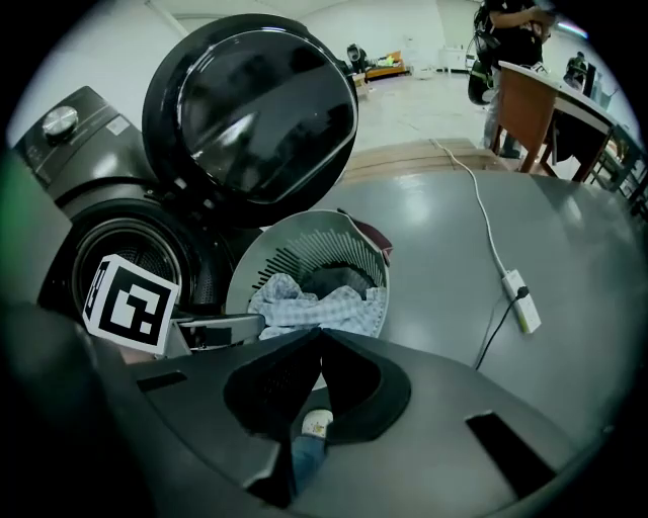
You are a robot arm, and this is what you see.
Pixel (x=259, y=232) sits 456 millimeters from the camera.
Along the optical axis, pixel (x=447, y=148) is offset behind pixel (x=240, y=320) by 569 millimeters.
The depth of pixel (x=315, y=124) is 259 millimeters.
When pixel (x=288, y=155) and pixel (x=446, y=232) are compared by distance to the camera, the closer is pixel (x=288, y=155).
A straight line from pixel (x=446, y=232) to pixel (x=315, y=124) would be 499 millimeters long.
